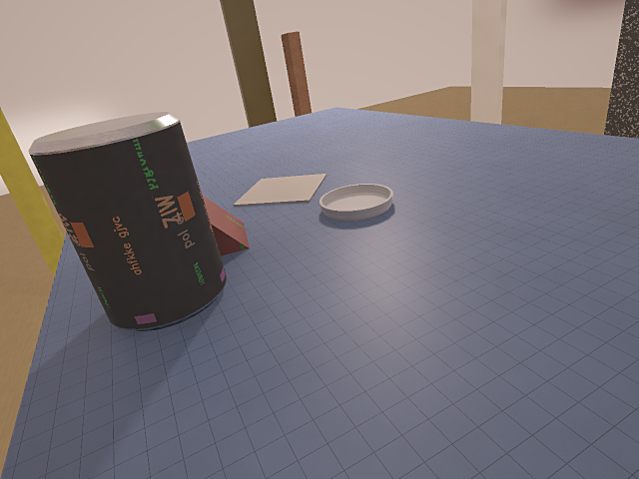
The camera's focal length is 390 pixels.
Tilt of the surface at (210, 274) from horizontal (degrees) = 90
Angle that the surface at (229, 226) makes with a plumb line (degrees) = 40
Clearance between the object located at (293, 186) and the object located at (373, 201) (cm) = 2.0
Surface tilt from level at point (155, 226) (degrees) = 90
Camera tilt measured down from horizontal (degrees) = 26
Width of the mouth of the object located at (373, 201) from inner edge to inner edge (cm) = 6.0
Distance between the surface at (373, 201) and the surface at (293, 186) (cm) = 10.9
